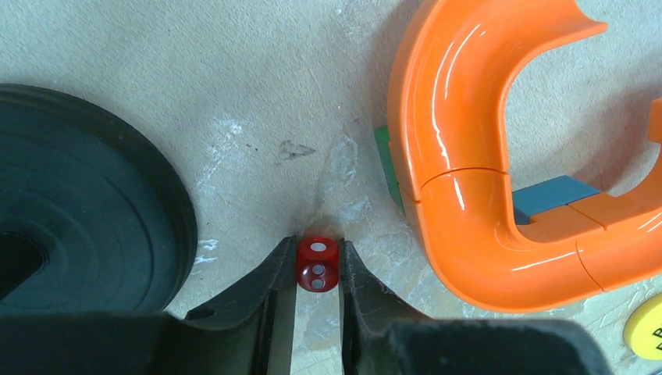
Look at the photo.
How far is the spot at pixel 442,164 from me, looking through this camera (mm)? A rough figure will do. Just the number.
102
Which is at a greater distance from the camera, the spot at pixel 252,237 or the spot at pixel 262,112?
spot at pixel 252,237
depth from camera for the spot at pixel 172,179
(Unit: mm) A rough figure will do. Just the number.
129
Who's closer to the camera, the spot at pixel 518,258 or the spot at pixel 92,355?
spot at pixel 92,355
